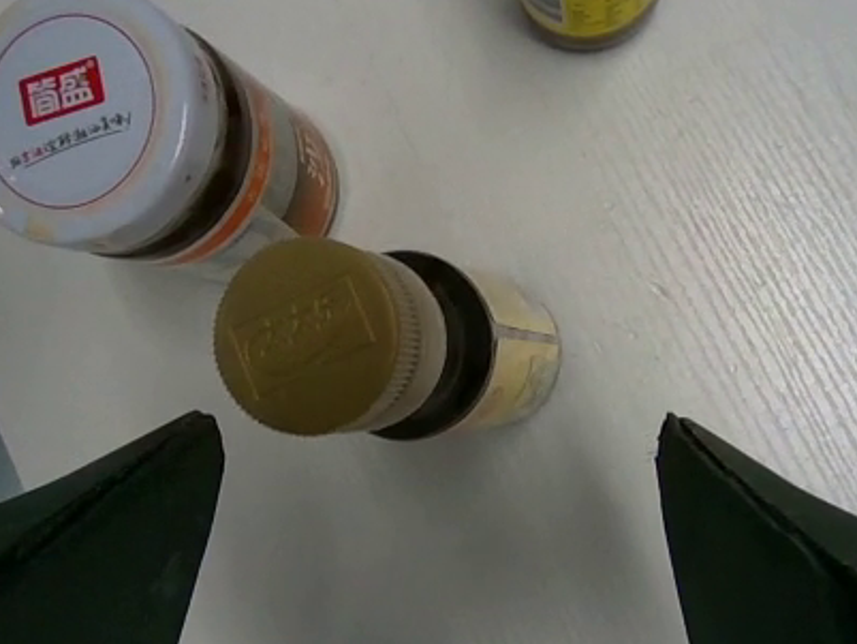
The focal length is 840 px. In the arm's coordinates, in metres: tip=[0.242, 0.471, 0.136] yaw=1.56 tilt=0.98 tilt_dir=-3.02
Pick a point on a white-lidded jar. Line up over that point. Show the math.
White-lidded jar: pixel (110, 133)
Going straight down, the gripper lands at: (437, 437)
Offset right in the picture ≈ -0.080 m
Offset up in the picture ≈ 0.065 m
Picture right, in the arm's axes = (cos(yaw), sin(yaw)) = (cos(1.56), sin(1.56)) = (0.011, 1.000)
Picture up, in the arm's axes = (-sin(yaw), cos(yaw)) = (-1.000, 0.011)
Move = offset right × picture right + offset up × picture up = -0.080 × (0.011, 1.000) + 0.065 × (-1.000, 0.011) = (-0.066, -0.079) m
New position = tip + move = (0.242, 0.471) + (-0.066, -0.079) = (0.176, 0.392) m
Length of the move = √((-0.066)² + (-0.079)²) = 0.103 m
Already lined up (within 0.02 m)? 0.103 ≥ 0.02, so no
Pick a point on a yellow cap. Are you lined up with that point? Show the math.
Yellow cap: pixel (332, 341)
Going straight down, the gripper lands at: (437, 437)
Offset right in the picture ≈ -0.006 m
Offset up in the picture ≈ 0.014 m
Picture right, in the arm's axes = (cos(yaw), sin(yaw)) = (cos(1.56), sin(1.56)) = (0.011, 1.000)
Picture up, in the arm's axes = (-sin(yaw), cos(yaw)) = (-1.000, 0.011)
Move = offset right × picture right + offset up × picture up = -0.006 × (0.011, 1.000) + 0.014 × (-1.000, 0.011) = (-0.014, -0.006) m
New position = tip + move = (0.242, 0.471) + (-0.014, -0.006) = (0.228, 0.465) m
Length of the move = √((-0.014)² + (-0.006)²) = 0.015 m
Lined up (within 0.02 m)? 0.015 < 0.02, so yes
